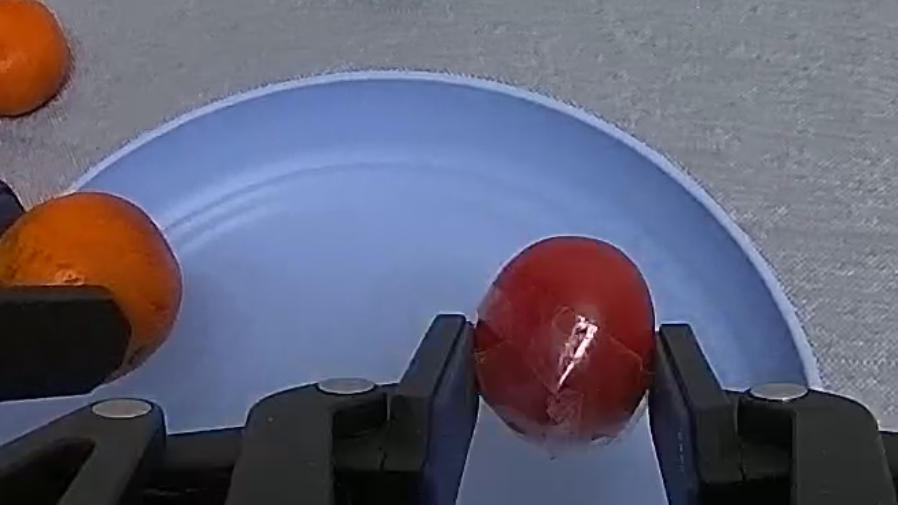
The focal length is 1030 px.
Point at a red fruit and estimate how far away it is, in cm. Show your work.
Position in the image: (562, 321)
Edge pixels: (565, 236), (565, 446)
Span in pixels = 446 - 236 = 210 px
Real span ≈ 3.1 cm
Depth = focal length · real span / span in pixels = 1030 · 3.1 / 210 = 15.2 cm
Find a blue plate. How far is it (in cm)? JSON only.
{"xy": [341, 210], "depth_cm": 25.6}
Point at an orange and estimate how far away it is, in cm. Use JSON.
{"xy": [74, 240], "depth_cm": 15.7}
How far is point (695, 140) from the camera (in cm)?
27.3
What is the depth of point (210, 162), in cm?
25.3
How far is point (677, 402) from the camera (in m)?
0.11
